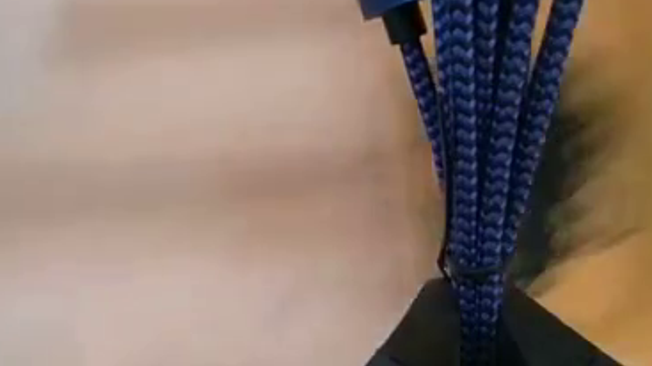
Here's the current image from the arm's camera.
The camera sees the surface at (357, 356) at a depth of 29.5 cm.
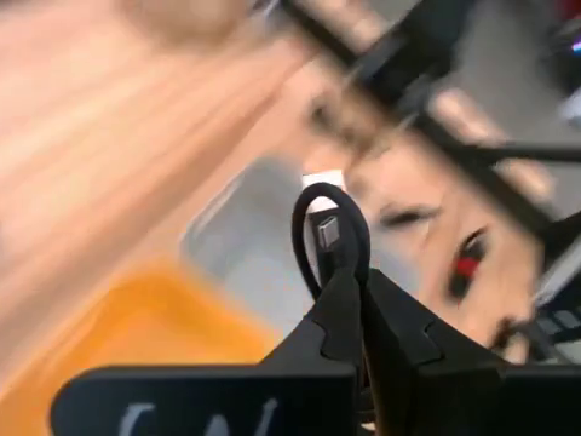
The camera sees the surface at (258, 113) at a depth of 48.9 cm.
